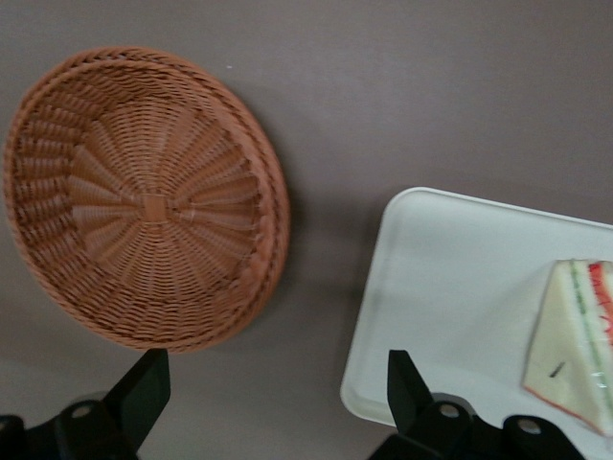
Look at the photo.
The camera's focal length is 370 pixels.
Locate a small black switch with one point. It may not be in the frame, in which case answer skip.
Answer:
skip
The tray at [450, 307] is less than 21 cm from camera, true? It may not be in the frame, in which case answer skip.
Answer:
nope
Range to the spot at [90, 432]? I need it in centimeters.
Answer:
9.4 cm
Is there a sandwich in this image?
Answer:
yep
Point to the basket, then give the depth in centimeters. It may not be in the frame, in which case answer skip.
Answer:
[145, 200], 38.9 cm
Measure the straight-line distance from the spot at [410, 52] to the spot at [366, 162]. I need it in centimeters.
Answer:
10.4 cm
